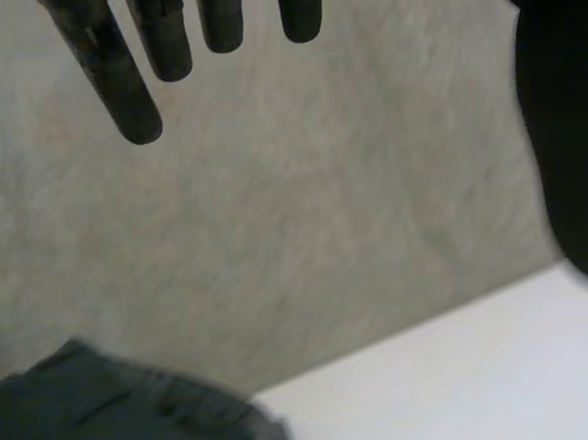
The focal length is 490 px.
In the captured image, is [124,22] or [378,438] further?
[124,22]

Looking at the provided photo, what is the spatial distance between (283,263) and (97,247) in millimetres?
237

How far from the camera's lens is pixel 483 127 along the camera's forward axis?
66.8cm

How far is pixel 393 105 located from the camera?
25.68 inches

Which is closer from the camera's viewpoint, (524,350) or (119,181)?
(524,350)

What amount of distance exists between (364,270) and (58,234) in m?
0.396

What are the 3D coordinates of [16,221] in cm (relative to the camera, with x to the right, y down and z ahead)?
(-34.2, 0.2, 61.2)

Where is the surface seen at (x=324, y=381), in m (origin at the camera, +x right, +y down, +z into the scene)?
(0.038, 0.199, 0.596)

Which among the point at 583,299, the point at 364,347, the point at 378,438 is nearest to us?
the point at 378,438

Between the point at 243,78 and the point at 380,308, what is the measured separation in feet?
1.176

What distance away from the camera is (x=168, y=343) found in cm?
64.4

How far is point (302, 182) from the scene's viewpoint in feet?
2.122

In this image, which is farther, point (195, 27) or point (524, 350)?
point (195, 27)

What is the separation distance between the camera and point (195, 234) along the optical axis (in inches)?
25.07

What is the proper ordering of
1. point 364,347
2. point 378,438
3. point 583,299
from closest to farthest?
1. point 378,438
2. point 583,299
3. point 364,347

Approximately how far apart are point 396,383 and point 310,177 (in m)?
0.279

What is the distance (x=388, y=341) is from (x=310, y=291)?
12.2 centimetres

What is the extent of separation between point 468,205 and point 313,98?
262 mm

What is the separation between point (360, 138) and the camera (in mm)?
651

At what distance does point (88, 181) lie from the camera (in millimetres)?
617

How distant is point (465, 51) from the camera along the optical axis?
2.156 ft

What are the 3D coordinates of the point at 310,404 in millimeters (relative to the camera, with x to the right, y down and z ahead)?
(19, 211, 553)

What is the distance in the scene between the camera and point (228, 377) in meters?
0.656
